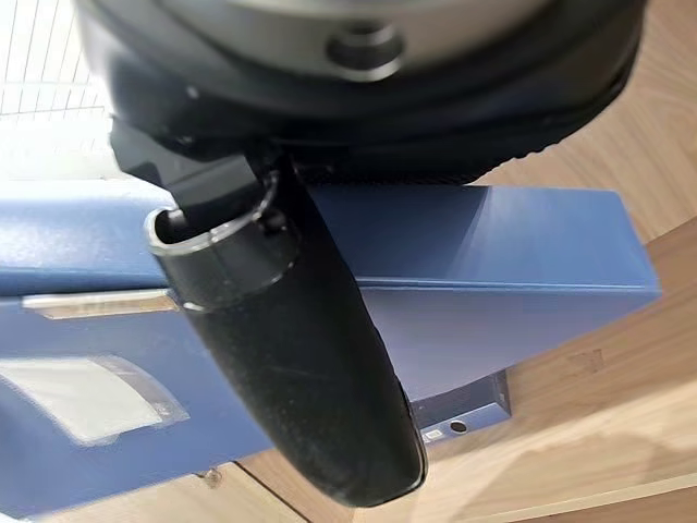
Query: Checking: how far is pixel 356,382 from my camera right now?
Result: roughly 6.9 cm
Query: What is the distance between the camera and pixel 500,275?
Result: roughly 9.3 cm
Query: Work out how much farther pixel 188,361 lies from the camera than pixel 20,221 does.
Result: roughly 2.8 cm
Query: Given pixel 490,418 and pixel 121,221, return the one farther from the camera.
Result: pixel 490,418
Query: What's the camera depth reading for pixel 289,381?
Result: roughly 6.5 cm
